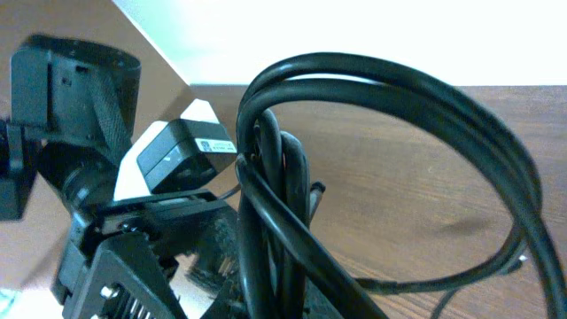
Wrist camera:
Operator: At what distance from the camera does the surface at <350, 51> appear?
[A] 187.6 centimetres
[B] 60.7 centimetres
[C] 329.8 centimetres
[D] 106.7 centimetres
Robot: B
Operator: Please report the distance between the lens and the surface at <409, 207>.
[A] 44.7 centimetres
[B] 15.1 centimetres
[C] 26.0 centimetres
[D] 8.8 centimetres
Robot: A
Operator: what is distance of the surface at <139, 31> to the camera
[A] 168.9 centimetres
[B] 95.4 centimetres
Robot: B
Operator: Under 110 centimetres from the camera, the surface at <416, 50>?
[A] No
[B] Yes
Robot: B
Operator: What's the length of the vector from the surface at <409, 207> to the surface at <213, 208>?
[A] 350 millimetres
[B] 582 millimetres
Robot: A
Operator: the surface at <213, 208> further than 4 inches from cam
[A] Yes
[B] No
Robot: A
